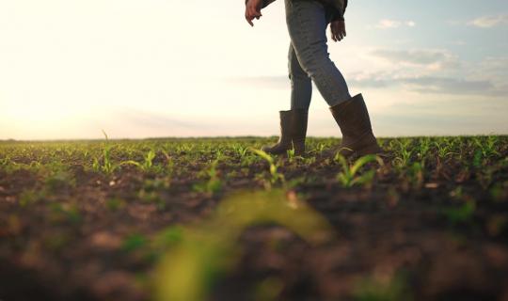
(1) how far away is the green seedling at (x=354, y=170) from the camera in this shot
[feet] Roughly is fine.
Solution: Approx. 8 feet.
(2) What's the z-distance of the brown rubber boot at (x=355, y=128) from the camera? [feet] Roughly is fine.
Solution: Approx. 10 feet.
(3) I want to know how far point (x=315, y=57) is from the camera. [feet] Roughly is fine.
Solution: Approx. 10 feet.
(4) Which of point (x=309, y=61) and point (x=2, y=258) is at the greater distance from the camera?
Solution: Point (x=309, y=61).
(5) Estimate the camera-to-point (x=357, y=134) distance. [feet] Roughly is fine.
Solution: Approx. 10 feet.
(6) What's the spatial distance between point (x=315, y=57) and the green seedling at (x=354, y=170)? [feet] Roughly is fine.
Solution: Approx. 3 feet.
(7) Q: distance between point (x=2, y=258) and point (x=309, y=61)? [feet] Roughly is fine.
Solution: Approx. 6 feet.
